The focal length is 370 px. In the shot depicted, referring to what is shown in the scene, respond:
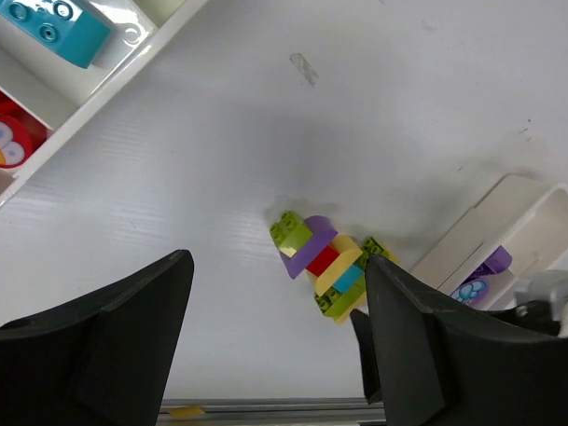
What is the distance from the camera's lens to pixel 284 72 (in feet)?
1.00

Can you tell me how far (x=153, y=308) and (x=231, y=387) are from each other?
0.38 meters

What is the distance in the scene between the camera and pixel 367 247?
0.40 meters

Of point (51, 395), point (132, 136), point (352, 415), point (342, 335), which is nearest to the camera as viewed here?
point (51, 395)

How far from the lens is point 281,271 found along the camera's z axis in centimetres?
38.5

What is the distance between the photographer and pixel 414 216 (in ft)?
1.31

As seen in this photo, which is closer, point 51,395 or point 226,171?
point 51,395

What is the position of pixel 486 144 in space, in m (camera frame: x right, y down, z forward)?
(0.215, -0.072, 0.385)

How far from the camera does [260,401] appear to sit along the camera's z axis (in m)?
0.46

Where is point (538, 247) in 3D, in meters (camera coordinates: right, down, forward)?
(0.296, 0.040, 0.418)

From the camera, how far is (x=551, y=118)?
39.3 centimetres

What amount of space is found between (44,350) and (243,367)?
399 mm

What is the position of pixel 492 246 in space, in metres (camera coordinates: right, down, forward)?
(0.210, 0.034, 0.363)

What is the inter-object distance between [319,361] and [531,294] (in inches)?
12.11

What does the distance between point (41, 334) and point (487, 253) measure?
1.278 feet

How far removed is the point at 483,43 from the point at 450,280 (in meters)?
0.23

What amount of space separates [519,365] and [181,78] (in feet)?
0.96

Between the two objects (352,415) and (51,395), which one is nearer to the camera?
(51,395)

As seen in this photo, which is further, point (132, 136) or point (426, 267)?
point (426, 267)

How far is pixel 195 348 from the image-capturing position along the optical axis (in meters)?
0.40

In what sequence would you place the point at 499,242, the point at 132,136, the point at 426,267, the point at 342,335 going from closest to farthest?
the point at 132,136 → the point at 499,242 → the point at 426,267 → the point at 342,335

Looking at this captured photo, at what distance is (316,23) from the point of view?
0.29 meters

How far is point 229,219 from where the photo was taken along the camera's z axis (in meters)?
0.35
